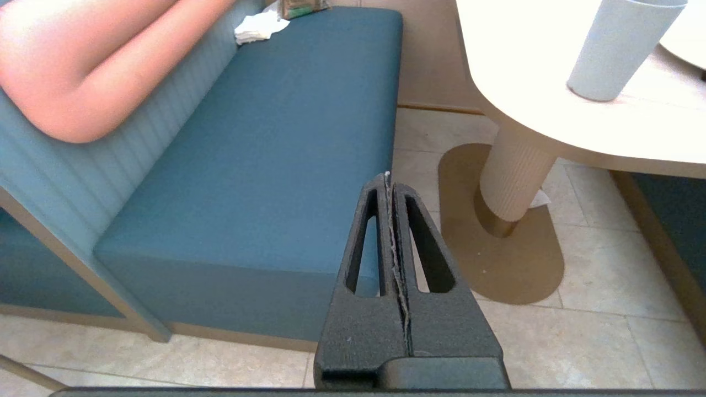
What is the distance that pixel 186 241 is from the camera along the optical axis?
63.2 cm

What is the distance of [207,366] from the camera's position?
0.939 m

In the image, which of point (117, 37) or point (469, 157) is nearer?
point (117, 37)

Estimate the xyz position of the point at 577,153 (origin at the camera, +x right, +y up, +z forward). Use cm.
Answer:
(24.2, 5.4, 38.2)

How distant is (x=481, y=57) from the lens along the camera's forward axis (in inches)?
19.84

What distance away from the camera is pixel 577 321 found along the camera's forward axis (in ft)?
3.438

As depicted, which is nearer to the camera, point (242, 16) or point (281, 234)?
point (281, 234)

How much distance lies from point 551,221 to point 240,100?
1124 mm

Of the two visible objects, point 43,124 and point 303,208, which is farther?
point 303,208

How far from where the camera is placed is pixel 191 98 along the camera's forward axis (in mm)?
909

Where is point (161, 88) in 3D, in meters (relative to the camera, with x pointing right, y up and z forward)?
(-0.422, 0.253, 0.788)

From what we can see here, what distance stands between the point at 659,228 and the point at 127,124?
5.128 feet

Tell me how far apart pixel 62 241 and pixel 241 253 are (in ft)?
0.905

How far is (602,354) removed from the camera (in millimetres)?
985

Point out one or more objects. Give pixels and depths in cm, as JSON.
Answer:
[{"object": "cup", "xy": [618, 49], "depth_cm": 38.6}]

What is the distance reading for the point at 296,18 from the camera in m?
1.299

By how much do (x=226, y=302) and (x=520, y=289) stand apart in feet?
2.799

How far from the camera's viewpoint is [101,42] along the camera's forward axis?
1.736 feet
